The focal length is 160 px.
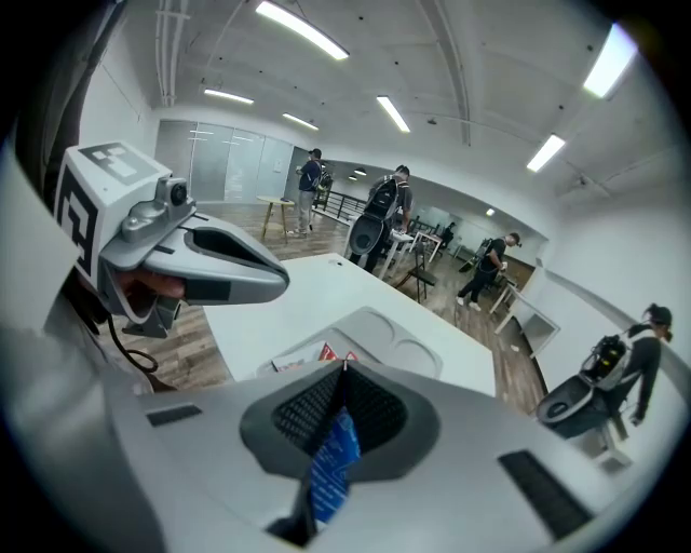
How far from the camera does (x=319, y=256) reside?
2.305 feet

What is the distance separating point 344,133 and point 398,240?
4713 millimetres

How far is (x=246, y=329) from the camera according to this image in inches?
11.31

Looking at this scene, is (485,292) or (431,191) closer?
(485,292)

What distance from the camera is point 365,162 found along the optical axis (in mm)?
4213

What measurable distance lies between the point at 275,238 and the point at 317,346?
2.963 meters

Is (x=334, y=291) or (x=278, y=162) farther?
(x=278, y=162)

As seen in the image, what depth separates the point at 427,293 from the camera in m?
2.651

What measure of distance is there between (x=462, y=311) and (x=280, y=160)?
6.371 metres

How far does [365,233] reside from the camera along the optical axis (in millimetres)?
1763

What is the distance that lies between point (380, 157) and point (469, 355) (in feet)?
16.761

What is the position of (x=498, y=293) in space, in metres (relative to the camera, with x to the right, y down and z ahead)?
(4.554, 0.462, 3.839)

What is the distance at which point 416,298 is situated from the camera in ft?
7.636

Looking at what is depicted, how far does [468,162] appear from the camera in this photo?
2.777 meters

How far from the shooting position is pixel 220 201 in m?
3.752

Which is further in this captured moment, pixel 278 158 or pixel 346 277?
pixel 278 158

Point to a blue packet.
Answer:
(333, 463)

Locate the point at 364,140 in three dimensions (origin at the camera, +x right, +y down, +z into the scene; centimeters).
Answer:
(50.7, -404.4, 394.0)
